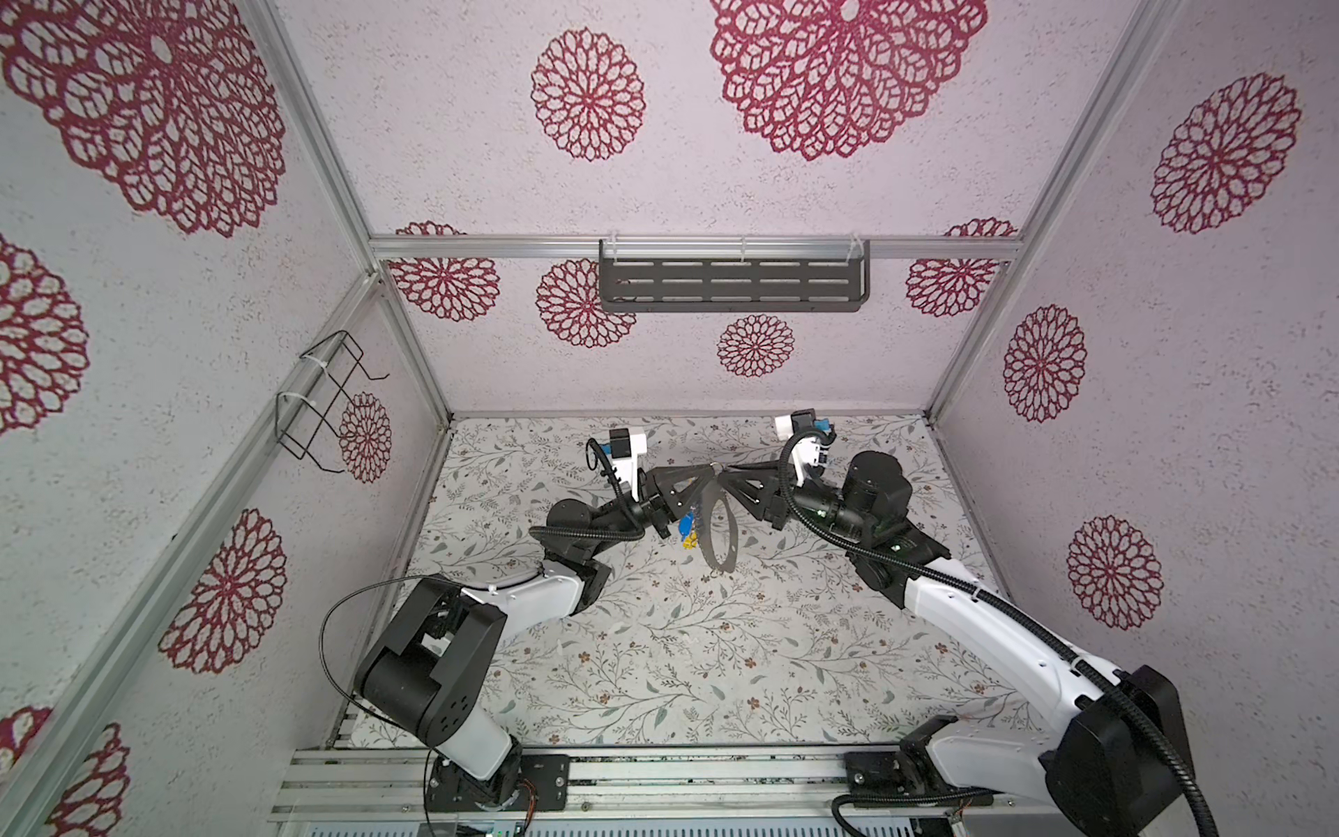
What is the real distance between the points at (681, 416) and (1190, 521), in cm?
89.0
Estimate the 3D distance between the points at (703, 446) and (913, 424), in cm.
50.5
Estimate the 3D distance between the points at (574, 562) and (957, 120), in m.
0.886
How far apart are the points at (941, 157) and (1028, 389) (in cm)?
44.9
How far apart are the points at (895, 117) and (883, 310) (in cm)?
36.4
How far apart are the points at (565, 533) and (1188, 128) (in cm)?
95.5
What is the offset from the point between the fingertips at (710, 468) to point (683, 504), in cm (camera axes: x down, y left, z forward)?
4.9, 3.7, -0.3
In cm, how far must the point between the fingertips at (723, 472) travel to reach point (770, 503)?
8.7
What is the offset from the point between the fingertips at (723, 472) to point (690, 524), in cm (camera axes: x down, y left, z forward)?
8.2, 4.2, 9.3
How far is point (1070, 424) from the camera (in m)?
0.885
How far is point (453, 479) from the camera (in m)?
1.116
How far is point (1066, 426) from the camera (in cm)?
88.6
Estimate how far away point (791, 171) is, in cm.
86.7
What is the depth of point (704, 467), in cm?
69.5
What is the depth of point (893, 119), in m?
0.810
